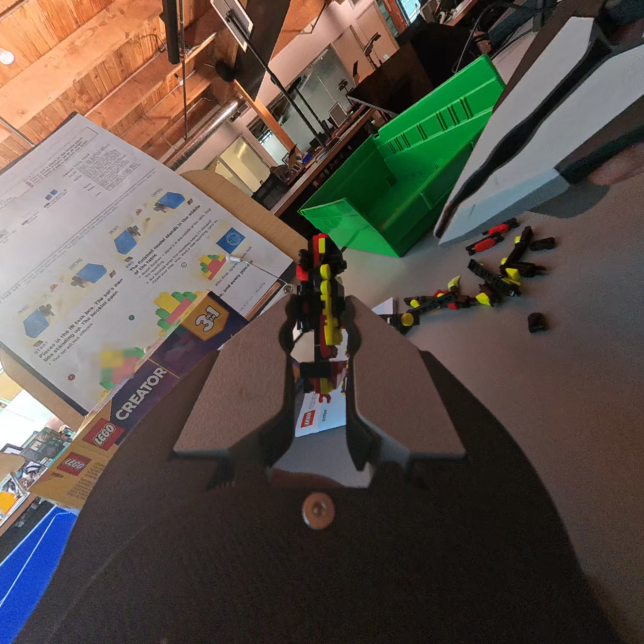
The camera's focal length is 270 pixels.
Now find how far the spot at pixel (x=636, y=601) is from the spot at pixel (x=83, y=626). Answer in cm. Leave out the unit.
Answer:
14.9
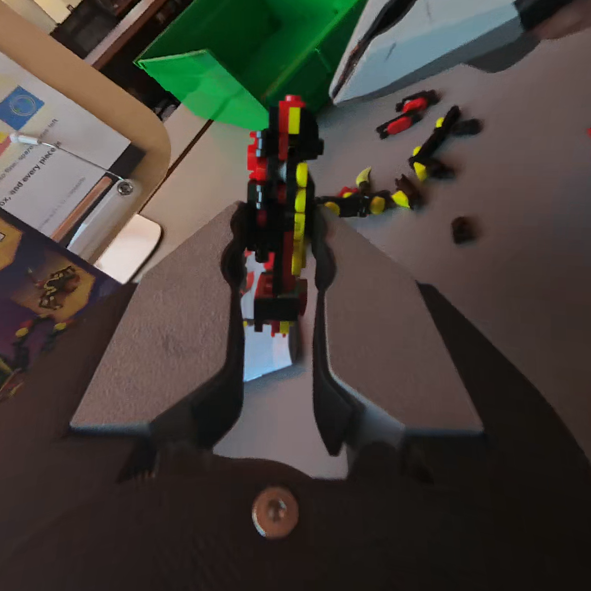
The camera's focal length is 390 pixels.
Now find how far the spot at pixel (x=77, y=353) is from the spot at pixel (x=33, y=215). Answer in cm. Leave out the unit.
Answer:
26.5
